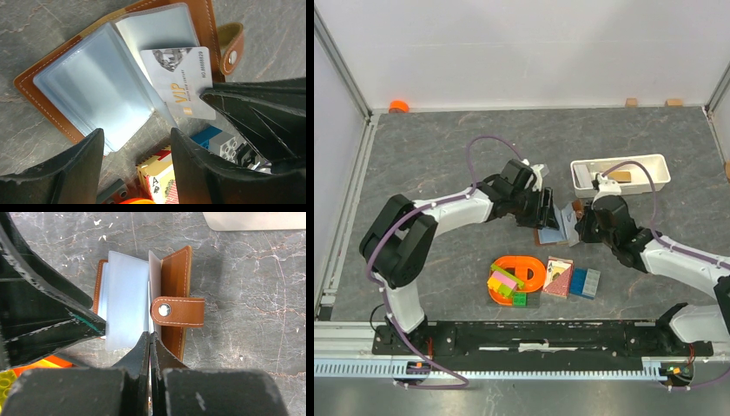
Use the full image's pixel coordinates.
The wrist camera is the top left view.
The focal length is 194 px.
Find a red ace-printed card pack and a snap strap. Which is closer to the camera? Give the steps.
Red ace-printed card pack: pixel (161, 179), depth ≈ 22.4 cm
Snap strap: pixel (232, 50), depth ≈ 13.2 cm
Comparison: 13.2 < 22.4
Closer: snap strap
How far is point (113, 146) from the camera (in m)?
0.177
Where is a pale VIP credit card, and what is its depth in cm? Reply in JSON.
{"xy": [181, 82], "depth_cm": 16.6}
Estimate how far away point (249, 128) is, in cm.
16.4
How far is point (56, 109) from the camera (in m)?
0.146
